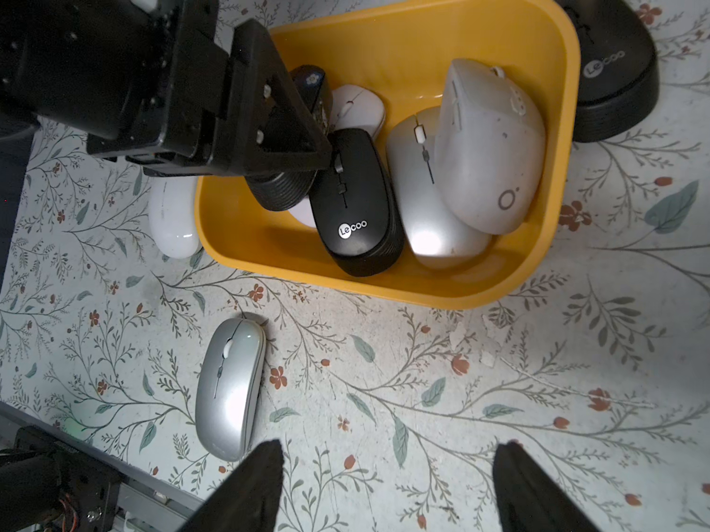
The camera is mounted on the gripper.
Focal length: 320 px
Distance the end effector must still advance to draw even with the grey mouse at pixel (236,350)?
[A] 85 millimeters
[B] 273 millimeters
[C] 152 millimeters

[C] 152 millimeters

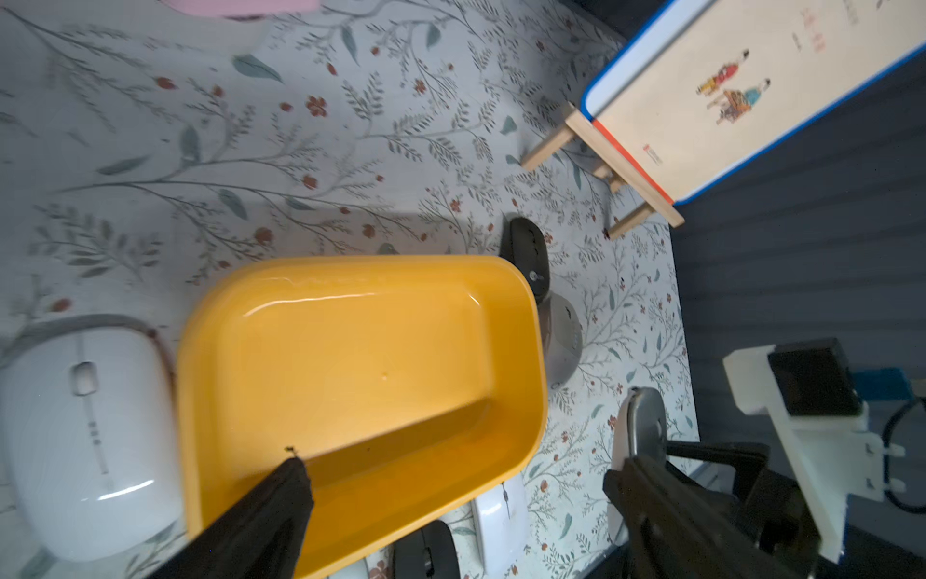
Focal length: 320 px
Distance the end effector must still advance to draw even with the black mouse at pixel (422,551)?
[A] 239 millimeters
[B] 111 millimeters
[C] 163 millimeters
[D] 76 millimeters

[D] 76 millimeters

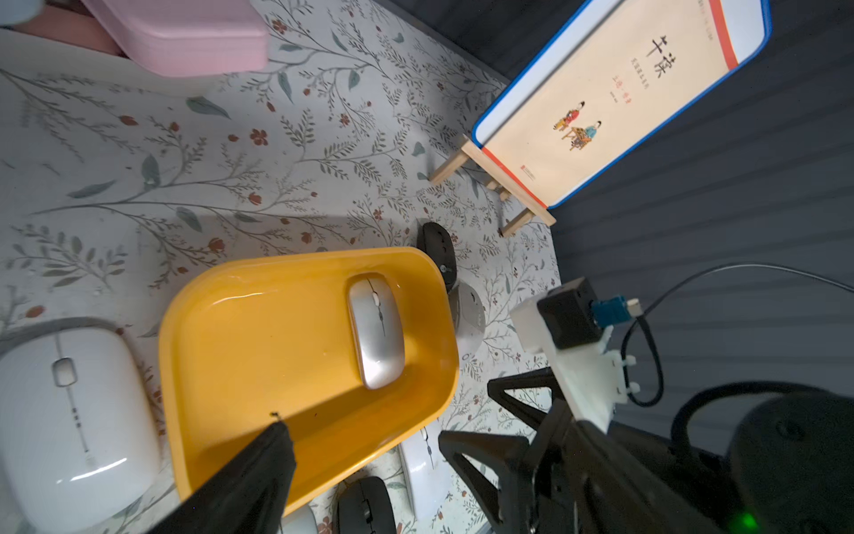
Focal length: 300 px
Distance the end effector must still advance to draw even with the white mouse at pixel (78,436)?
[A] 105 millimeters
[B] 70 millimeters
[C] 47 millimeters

[C] 47 millimeters

